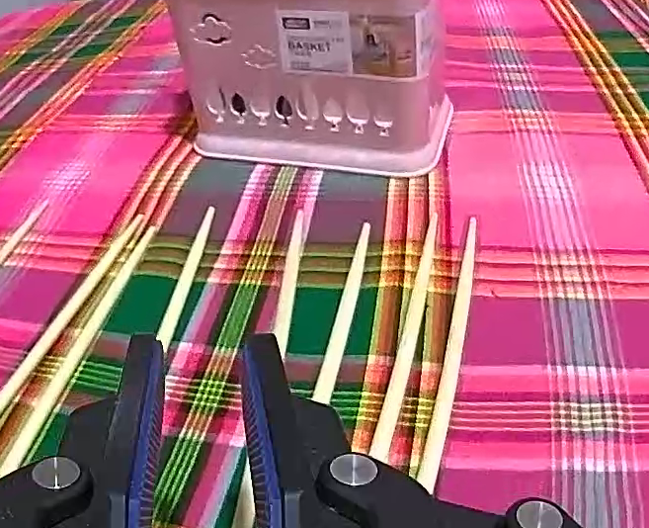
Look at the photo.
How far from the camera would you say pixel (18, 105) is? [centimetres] I'd say 43.9 cm.
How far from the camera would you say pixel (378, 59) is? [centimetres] I'd say 28.3 cm.
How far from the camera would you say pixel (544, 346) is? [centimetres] I'd say 22.6 cm.
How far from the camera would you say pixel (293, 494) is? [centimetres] I'd say 8.2 cm.
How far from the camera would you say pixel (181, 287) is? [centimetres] I'd say 26.4 cm.
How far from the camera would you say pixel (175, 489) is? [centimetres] I'd say 19.0 cm.
